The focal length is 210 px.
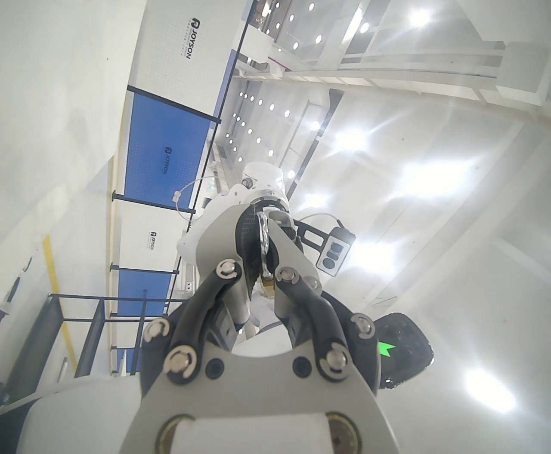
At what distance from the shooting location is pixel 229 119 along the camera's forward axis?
9887 mm

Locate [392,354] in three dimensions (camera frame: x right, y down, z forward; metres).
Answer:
(0.330, 0.335, 0.522)

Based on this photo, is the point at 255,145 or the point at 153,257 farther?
the point at 255,145

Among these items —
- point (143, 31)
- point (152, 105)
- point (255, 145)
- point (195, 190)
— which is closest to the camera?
point (143, 31)

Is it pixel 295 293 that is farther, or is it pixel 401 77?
pixel 401 77

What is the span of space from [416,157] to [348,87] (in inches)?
139.04

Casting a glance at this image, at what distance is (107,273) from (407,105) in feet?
24.29

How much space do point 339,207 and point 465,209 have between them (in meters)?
2.79

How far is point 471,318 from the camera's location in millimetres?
3177

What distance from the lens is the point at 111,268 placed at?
149.73 inches

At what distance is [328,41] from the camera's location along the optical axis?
6.23 m

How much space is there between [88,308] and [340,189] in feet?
19.70

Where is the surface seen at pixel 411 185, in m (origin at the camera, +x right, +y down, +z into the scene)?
(3.211, -0.927, 4.494)

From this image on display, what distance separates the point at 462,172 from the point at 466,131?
31.60 inches

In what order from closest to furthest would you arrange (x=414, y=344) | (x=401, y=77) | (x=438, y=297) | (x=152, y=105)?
(x=414, y=344) → (x=152, y=105) → (x=438, y=297) → (x=401, y=77)

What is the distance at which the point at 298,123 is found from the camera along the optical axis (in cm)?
777.2

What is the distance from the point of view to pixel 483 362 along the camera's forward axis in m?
2.88

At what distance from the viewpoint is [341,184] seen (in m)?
5.97

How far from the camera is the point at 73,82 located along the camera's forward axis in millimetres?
229

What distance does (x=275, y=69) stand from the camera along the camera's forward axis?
25.274 ft

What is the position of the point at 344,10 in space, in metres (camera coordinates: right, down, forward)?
(2.314, -6.561, 5.713)

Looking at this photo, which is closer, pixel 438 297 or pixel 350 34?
pixel 438 297

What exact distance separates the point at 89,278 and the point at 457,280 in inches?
229.46
